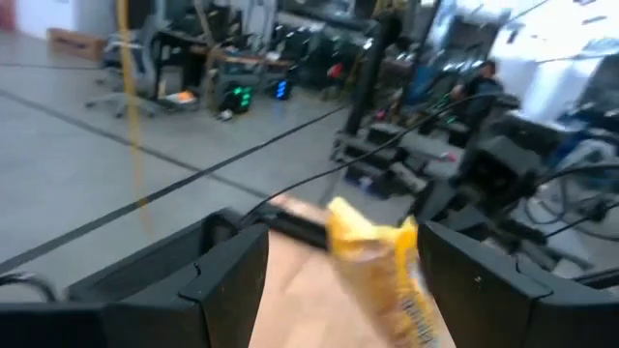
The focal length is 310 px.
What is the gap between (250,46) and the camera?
17.040 ft

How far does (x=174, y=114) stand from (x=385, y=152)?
3.778 m

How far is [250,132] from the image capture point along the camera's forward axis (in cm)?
422.6

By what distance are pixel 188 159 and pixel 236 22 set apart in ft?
8.917

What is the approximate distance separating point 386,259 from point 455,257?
0.166 metres

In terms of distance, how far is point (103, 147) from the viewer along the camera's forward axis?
2.704m

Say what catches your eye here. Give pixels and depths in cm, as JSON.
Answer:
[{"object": "bag", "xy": [376, 261], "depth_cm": 24.4}]

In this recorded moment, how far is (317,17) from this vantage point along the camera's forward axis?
5409 mm

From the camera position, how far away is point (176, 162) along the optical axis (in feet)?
9.313

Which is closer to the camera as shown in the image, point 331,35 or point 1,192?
point 1,192

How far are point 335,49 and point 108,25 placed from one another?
3.811 m

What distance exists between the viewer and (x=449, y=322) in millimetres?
87

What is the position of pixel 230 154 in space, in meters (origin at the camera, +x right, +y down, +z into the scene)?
(-0.874, -0.248, 3.364)

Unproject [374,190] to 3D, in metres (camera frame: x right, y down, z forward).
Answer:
(0.678, 0.148, 3.395)

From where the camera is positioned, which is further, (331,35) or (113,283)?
(331,35)

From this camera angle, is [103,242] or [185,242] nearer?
[185,242]

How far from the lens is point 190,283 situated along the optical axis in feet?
0.211

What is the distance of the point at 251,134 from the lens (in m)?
4.151
